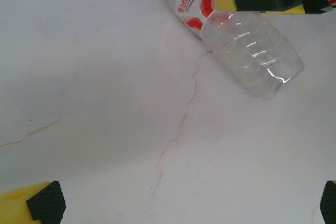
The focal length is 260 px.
I need to move sideways to line up with the bottle near column 236, row 33, and the move is 56 mm right.
The end-effector-frame vertical offset from the gripper line to the bottle near column 236, row 33 comes out to 6 mm up.
To be level with the bottle near column 236, row 33, the gripper must still advance 238 mm.
